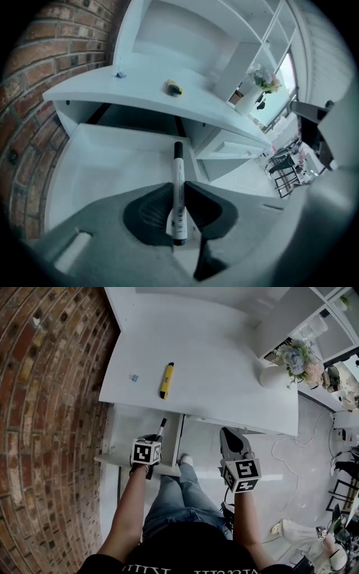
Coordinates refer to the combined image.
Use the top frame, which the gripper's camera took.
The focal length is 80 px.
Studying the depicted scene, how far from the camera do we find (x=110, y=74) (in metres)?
0.150

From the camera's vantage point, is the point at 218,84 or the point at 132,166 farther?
the point at 218,84

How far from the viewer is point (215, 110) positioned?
0.705ft

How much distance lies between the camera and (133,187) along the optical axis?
193 mm

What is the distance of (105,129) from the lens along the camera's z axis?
18.4 centimetres

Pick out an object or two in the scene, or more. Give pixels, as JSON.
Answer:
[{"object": "open drawer", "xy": [100, 169]}]

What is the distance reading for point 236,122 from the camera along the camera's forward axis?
0.228 metres

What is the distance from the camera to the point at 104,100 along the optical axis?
95mm

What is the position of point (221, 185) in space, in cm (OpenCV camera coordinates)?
(54.4, 55.9, 93.8)

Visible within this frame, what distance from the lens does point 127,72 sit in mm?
201

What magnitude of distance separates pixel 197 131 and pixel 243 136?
158mm

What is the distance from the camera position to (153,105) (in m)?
0.122

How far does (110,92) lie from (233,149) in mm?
393

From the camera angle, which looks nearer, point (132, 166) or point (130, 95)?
point (130, 95)

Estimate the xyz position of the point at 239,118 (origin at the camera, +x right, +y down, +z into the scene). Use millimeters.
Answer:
(270, -100, 320)

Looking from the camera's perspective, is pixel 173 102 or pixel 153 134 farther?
pixel 153 134

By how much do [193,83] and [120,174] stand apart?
0.743 m

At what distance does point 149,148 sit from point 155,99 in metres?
0.184
